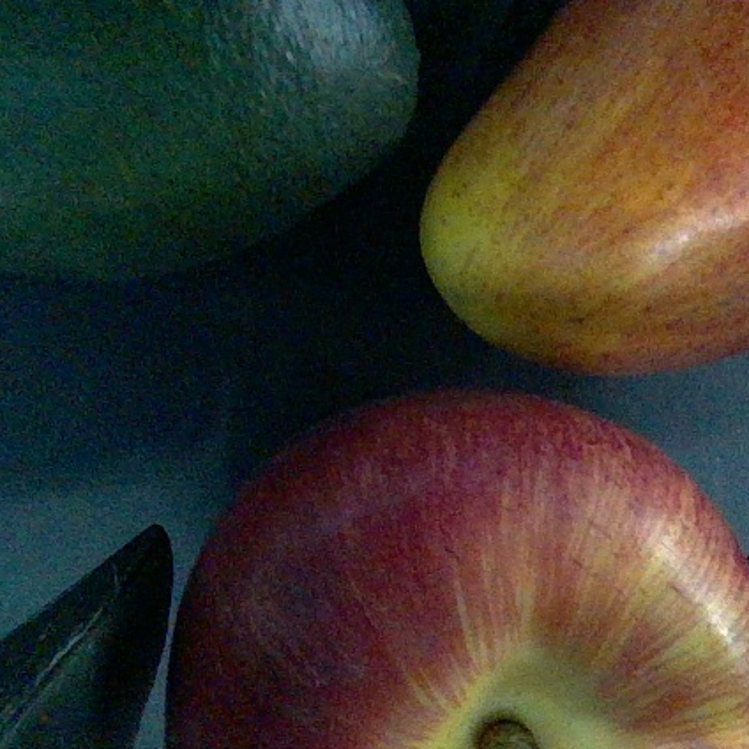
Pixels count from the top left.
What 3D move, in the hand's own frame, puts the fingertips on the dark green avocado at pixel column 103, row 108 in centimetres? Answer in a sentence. The fingertips will meet the dark green avocado at pixel column 103, row 108 after a gripper-frame move of 4.2 cm to the left, 5.9 cm up and 0.9 cm forward.
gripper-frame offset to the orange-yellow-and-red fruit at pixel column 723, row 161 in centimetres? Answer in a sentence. From the current fingertip position, the orange-yellow-and-red fruit at pixel column 723, row 161 is reached by moving 3.0 cm to the right, 5.3 cm up and 1.0 cm forward.
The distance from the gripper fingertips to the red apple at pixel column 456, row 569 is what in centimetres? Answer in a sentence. The red apple at pixel column 456, row 569 lies roughly 3.3 cm from the fingertips.
